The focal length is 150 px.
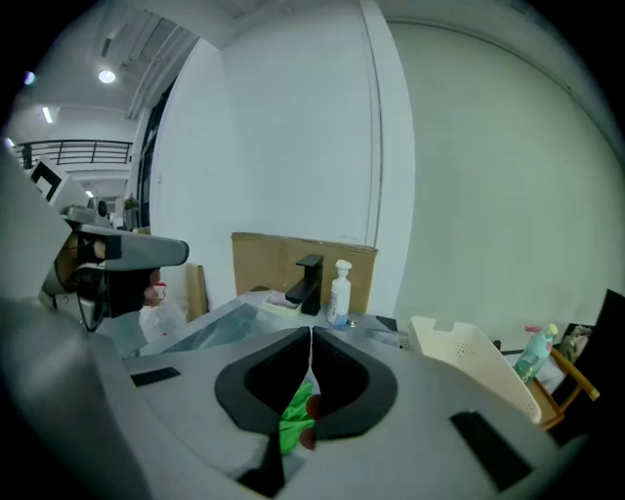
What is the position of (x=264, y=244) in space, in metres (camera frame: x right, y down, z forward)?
(-0.190, -0.032, 0.558)

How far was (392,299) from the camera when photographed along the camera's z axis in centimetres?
41.6

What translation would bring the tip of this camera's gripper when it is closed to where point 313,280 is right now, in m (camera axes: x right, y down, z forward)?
(0.010, 0.018, 0.264)

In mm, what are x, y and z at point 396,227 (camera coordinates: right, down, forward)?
(237, -73, 379)

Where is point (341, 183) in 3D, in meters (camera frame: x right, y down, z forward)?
(0.091, -0.224, 0.440)

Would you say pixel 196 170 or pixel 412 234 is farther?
pixel 196 170

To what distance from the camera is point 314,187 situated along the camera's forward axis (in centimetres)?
47.4

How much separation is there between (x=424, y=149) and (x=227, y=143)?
0.920 m

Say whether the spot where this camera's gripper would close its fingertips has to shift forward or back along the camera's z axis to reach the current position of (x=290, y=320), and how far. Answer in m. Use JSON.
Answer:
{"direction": "forward", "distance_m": 0.276}

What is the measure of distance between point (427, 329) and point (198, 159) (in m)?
1.384

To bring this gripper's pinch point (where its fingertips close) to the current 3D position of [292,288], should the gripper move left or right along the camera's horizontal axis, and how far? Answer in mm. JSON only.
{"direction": "left", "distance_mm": 39}

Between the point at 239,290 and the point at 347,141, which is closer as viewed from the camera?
the point at 347,141

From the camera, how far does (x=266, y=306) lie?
0.417 m

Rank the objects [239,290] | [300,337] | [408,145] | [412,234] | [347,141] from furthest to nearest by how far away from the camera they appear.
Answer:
[239,290] → [412,234] → [347,141] → [408,145] → [300,337]

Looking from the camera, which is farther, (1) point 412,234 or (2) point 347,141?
(1) point 412,234

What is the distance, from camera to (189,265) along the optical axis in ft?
2.667

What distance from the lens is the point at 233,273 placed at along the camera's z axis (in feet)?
2.252

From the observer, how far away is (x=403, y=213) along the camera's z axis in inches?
14.36

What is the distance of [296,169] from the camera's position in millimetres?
486

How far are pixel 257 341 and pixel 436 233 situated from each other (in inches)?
27.01

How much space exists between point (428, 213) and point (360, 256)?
371 mm

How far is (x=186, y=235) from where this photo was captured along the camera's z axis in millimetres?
851

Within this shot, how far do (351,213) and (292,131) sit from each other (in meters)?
0.392

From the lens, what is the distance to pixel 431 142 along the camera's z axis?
0.424 metres

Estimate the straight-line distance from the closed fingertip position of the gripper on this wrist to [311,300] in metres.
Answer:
0.308

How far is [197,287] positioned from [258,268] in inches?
22.81

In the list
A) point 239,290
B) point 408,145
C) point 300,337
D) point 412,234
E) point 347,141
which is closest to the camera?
point 300,337
